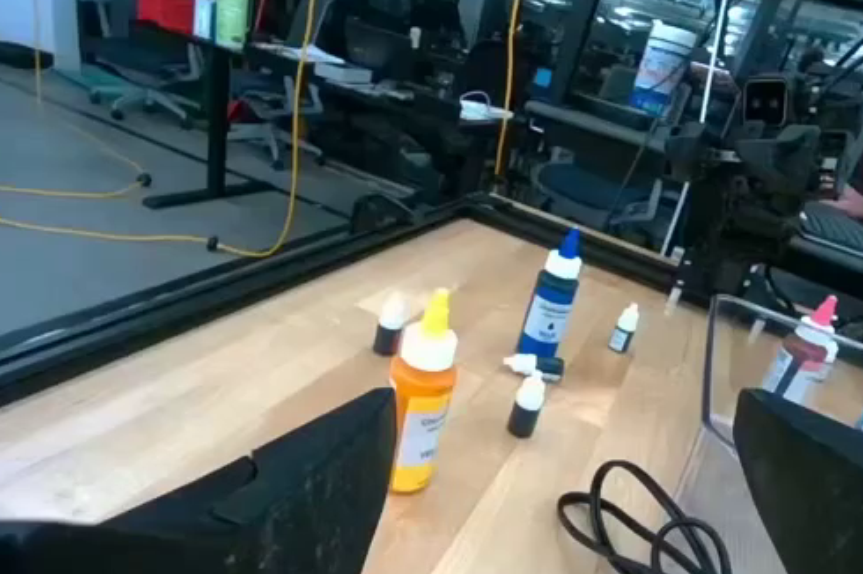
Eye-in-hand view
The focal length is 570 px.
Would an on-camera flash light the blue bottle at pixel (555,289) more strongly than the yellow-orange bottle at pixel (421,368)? No
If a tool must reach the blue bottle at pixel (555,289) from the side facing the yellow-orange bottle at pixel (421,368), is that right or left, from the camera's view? Left
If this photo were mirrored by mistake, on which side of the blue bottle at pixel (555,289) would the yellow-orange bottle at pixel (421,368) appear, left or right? Right
